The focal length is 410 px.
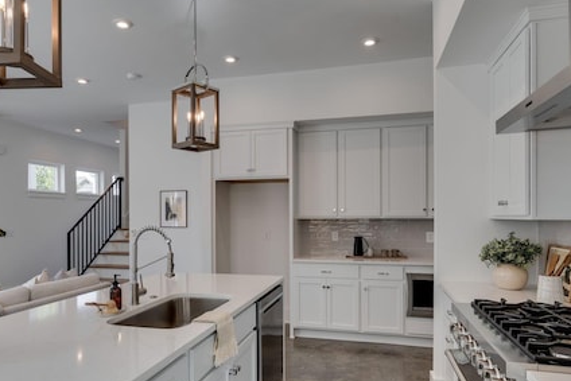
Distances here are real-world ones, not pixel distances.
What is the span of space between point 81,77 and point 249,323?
3813mm

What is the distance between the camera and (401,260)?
4.38 metres

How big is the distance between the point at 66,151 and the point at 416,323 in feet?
23.1

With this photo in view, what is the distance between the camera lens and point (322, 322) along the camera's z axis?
14.7 ft

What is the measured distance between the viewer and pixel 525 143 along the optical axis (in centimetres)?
243

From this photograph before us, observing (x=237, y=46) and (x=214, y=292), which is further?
(x=237, y=46)

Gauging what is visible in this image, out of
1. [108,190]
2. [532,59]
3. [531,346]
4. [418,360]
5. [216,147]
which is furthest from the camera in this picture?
[108,190]

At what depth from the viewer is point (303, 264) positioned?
4550 millimetres

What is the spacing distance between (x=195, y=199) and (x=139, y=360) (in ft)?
13.9

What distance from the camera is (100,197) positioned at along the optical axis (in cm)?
834

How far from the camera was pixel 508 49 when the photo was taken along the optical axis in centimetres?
260

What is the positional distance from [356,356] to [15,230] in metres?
5.93

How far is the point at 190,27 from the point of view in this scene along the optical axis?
11.6 feet

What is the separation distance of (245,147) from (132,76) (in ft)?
5.00

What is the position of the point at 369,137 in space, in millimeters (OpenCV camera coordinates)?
(944, -588, 4738)

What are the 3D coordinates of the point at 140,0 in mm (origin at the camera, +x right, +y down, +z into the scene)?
(-1095, -1421, 3082)

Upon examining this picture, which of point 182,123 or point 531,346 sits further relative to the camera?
point 182,123

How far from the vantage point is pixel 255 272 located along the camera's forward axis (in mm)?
5352

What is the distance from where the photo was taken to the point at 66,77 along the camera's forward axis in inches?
182

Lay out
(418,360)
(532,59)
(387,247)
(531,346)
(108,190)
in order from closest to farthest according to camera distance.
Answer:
(531,346) < (532,59) < (418,360) < (387,247) < (108,190)

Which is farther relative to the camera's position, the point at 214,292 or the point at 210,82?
the point at 210,82

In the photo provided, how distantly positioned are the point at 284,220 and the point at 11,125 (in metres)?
4.98

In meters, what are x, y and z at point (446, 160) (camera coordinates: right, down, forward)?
(1.15, -0.21, 3.04)
